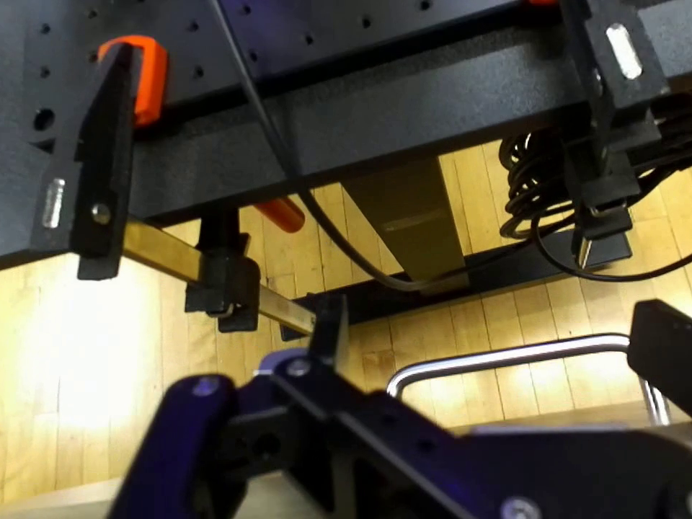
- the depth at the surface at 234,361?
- 104.9cm.
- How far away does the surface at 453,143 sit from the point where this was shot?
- 21.3cm.
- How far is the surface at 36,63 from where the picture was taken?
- 26.1cm.
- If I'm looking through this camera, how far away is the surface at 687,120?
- 25.8cm.
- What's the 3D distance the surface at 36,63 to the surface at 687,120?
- 32.3cm.
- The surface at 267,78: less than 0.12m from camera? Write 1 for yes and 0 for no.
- 0
